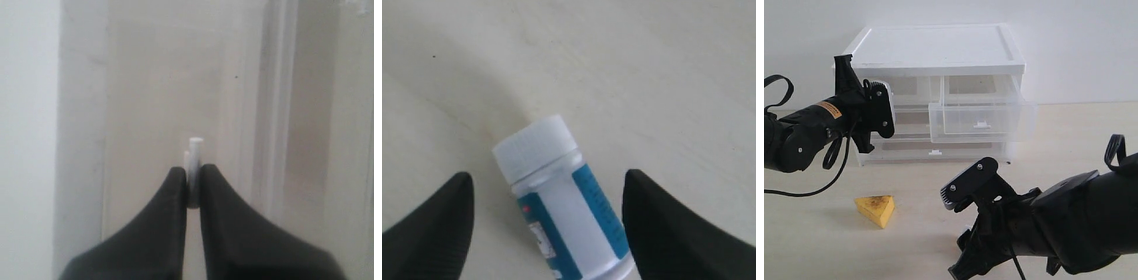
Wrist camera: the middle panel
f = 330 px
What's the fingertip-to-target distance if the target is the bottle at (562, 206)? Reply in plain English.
Measured at the fingertips, my distance to the bottle at (562, 206) is 10mm.
